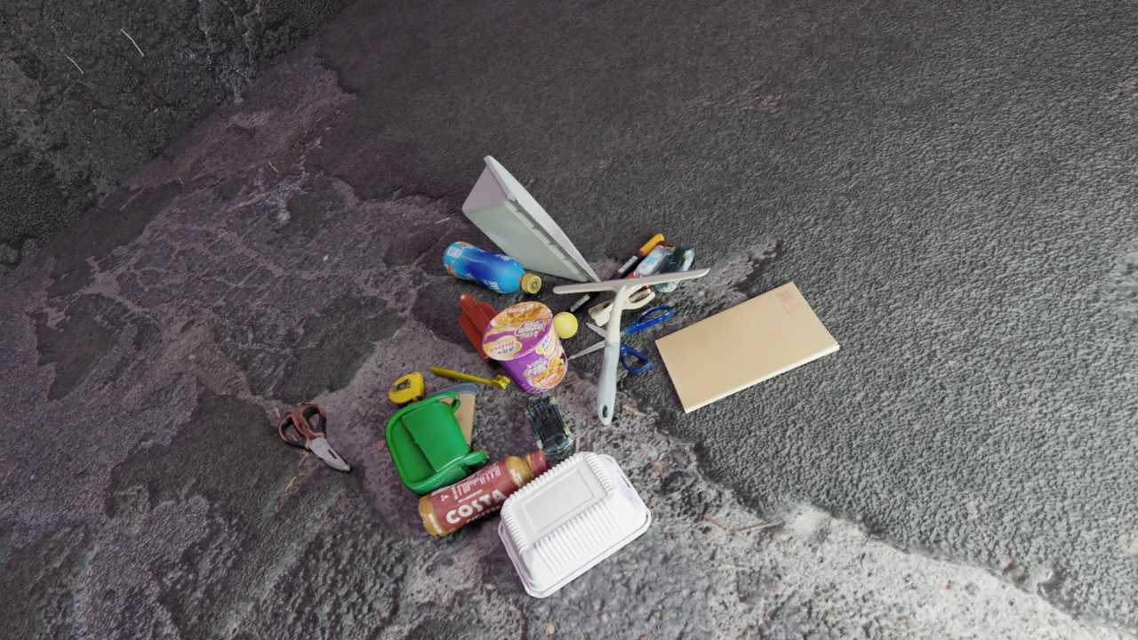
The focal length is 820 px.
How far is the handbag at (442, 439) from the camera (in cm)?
112.0
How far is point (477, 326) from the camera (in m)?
1.26
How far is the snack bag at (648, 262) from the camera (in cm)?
127.7
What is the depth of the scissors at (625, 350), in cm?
119.0
